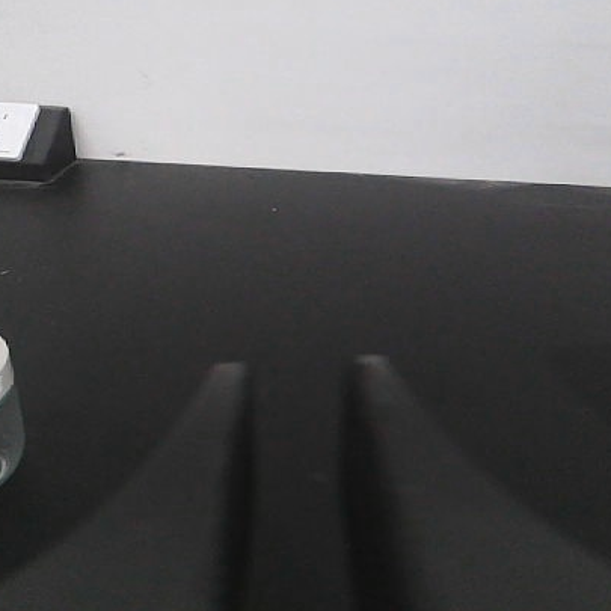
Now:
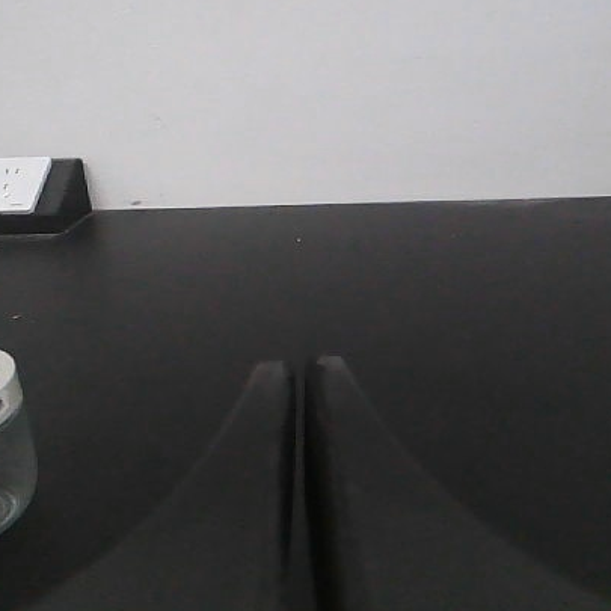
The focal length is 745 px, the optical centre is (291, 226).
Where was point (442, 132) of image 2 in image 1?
[418, 111]
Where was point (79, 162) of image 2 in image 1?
[66, 111]
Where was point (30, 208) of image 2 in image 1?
[18, 156]
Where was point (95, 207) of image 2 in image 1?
[80, 156]
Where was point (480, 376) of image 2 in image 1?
[422, 367]
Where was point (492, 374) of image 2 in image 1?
[432, 366]
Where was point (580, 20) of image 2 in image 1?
[558, 16]
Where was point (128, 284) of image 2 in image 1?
[110, 245]
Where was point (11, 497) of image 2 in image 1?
[1, 458]
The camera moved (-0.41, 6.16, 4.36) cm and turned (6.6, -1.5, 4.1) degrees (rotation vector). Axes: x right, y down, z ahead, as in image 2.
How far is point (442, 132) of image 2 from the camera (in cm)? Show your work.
Match in image 1: (418, 111)
Lens distortion: small
Corrected for the turn = (418, 111) rotated by (-6.6, 1.5, -4.1) degrees = (431, 188)
Shift in y = 188 − 132 = 56 px
Pixels from centre = 188 − 226 = -38 px
Depth = (focal length × move down − pixels from centre × move ahead) / shift = (745 × 6.16 − (-38) × 4.36) / 56 = (4589.2 − (-165.68)) / 56 = 4754.88 / 56 = 84.9 cm
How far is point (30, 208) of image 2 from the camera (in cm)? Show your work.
Match in image 1: (18, 156)
Lens distortion: small
Corrected for the turn = (18, 156) rotated by (-6.6, 1.5, -4.1) degrees = (39, 261)
Shift in y = 261 − 208 = 53 px
Pixels from centre = 261 − 226 = 35 px
Depth = (focal length × move down − pixels from centre × move ahead) / shift = (745 × 6.16 − 35 × 4.36) / 53 = (4589.2 − 152.6) / 53 = 4436.6 / 53 = 83.7 cm
